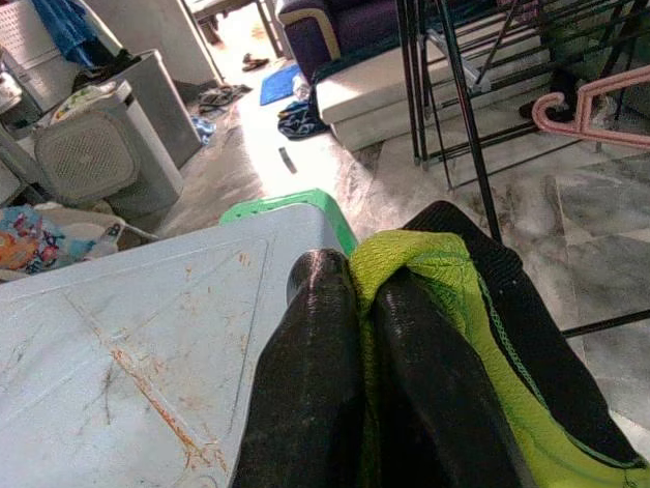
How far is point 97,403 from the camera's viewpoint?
0.195m

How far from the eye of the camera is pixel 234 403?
0.558ft

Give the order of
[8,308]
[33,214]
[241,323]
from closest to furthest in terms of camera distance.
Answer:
[241,323] → [8,308] → [33,214]

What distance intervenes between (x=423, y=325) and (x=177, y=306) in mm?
186

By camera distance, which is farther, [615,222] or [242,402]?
[615,222]

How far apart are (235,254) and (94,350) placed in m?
0.090

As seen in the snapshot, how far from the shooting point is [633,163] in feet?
3.343

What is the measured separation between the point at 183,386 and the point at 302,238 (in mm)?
96

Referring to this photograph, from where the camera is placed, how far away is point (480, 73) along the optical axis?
0.596 metres

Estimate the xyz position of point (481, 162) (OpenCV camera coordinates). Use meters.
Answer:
(0.255, -0.133, 0.677)

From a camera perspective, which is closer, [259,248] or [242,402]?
[242,402]

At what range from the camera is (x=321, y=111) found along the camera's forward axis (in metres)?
1.429

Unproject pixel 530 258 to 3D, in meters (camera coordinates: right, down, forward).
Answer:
(0.460, 0.033, 0.930)

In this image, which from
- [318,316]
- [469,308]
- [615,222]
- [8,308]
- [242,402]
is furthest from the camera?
[615,222]

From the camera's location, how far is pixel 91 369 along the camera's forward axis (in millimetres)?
213

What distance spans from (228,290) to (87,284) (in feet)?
0.378

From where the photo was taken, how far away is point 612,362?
2.370 feet

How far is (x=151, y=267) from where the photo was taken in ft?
0.847

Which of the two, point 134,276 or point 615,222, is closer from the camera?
point 134,276

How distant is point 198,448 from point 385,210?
1.089 metres

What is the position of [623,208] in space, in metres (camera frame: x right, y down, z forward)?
(0.677, -0.080, 0.937)

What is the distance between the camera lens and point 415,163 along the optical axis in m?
1.284

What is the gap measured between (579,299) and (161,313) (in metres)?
0.848
